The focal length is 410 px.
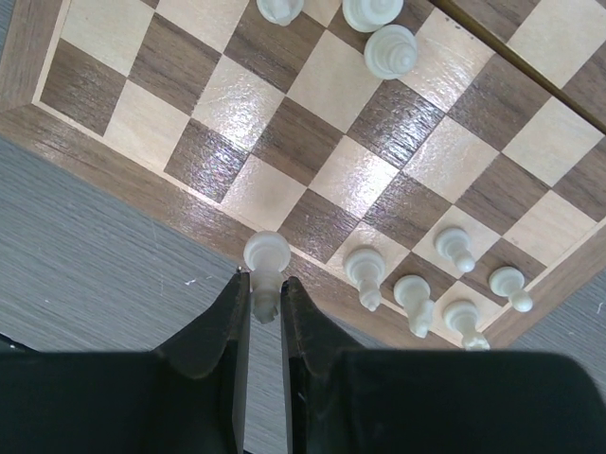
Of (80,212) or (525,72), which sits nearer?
(525,72)

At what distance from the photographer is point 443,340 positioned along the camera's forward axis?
0.758 ft

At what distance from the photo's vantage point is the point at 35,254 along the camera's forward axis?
23.7 cm

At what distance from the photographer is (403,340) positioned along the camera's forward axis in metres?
0.232

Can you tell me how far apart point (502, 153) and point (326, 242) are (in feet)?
0.286

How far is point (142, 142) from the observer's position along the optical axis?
181mm

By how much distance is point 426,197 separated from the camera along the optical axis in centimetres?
19.3

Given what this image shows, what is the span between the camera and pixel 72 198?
22.1 cm

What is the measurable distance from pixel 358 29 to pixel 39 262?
223mm

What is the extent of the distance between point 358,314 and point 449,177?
8.6cm

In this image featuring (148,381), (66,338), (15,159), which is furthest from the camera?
(66,338)

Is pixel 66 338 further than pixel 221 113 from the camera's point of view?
Yes

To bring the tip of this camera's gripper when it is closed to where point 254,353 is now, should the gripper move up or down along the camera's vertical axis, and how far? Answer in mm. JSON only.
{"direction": "down", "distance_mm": 64}

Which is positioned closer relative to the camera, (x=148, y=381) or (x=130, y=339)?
(x=148, y=381)

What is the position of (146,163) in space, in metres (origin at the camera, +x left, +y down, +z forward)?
(0.073, -0.030, 0.186)

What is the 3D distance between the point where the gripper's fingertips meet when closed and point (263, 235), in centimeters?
2.6

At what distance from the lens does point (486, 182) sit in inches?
7.47

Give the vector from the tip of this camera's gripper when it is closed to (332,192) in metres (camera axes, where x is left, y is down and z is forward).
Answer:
(-0.028, -0.036, 0.044)

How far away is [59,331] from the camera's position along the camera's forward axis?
0.863 ft

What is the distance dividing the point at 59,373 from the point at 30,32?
18.3 centimetres

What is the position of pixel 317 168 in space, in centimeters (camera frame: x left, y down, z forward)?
(-0.6, -2.6, 18.7)

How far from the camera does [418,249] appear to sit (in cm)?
20.6

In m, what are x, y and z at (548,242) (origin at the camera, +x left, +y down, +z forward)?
(-0.117, 0.008, 0.203)

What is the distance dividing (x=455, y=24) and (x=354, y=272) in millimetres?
113

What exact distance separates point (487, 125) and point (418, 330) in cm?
9.4

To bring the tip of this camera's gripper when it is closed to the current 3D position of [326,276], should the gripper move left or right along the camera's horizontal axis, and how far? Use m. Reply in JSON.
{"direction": "right", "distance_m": 0.026}

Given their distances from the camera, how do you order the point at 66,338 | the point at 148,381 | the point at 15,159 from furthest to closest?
the point at 66,338 → the point at 15,159 → the point at 148,381
